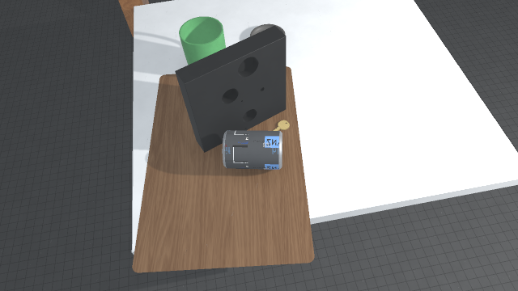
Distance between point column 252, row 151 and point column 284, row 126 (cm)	13.7
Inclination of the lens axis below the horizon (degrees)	55
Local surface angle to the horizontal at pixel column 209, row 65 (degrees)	0
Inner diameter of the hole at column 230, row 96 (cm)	3.6
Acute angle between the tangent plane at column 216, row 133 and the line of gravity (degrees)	0
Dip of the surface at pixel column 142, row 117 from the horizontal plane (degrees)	0
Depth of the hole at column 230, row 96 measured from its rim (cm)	2.0
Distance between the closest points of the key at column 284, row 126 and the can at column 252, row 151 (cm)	3.6
